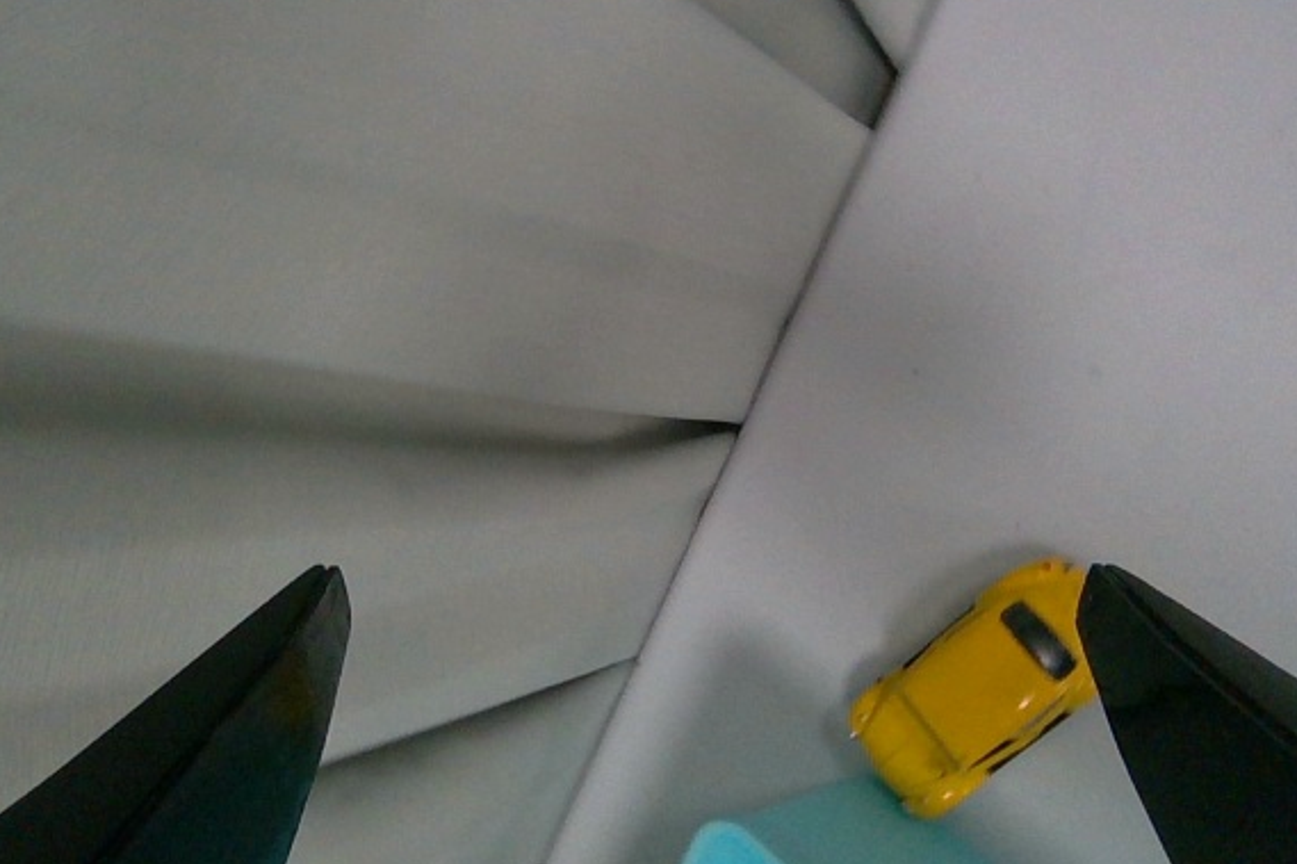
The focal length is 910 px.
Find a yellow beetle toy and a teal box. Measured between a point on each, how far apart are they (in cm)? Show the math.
Yellow beetle toy: pixel (976, 682), depth: about 29.8 cm
Teal box: pixel (801, 858), depth: about 27.5 cm
Gap in the image plane: about 7.7 cm
Depth gap = 29.8 - 27.5 = 2.3 cm
Distance = sqrt(gap in the image plane^2 + depth gap^2) = sqrt(7.7^2 + 2.3^2) = 8.0 cm
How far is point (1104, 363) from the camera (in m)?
0.326
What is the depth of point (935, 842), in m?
0.322
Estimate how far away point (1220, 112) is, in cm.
31.3
